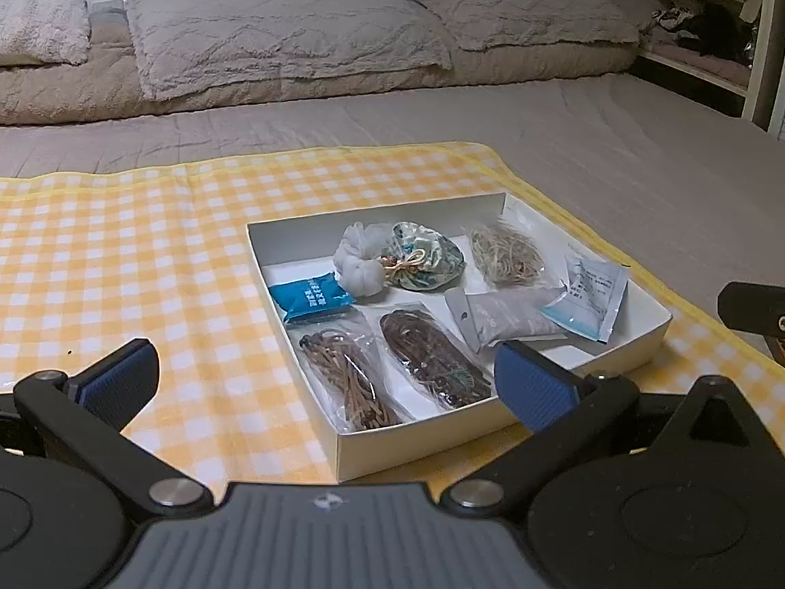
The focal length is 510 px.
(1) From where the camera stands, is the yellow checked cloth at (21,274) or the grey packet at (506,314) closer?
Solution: the grey packet
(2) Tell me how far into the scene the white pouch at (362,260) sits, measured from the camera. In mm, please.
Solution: 478 millimeters
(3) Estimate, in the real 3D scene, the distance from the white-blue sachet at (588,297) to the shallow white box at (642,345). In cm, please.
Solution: 7.0 centimeters
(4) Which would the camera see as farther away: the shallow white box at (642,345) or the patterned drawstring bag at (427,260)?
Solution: the patterned drawstring bag
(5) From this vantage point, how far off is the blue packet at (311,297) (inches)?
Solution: 17.4 inches
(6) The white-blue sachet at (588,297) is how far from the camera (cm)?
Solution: 40.9 centimeters
